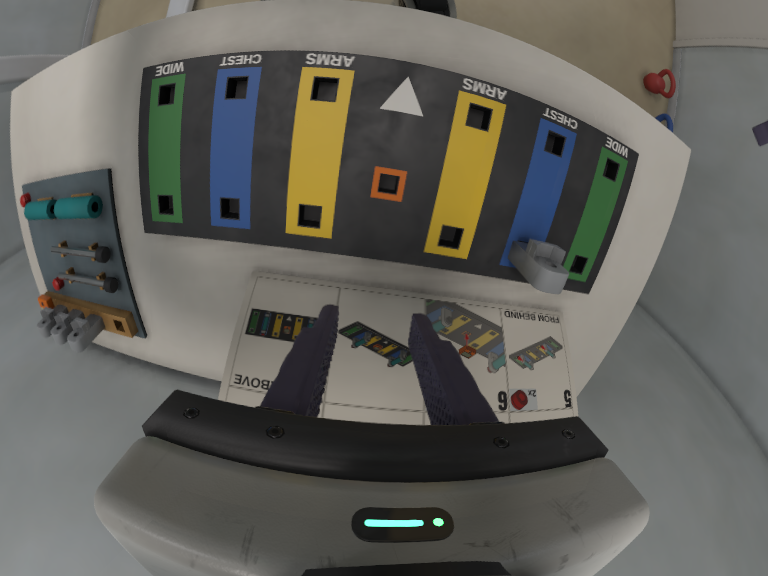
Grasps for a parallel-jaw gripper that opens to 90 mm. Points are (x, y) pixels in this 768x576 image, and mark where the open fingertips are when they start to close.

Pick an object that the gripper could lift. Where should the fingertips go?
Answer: [[528, 288], [555, 238]]

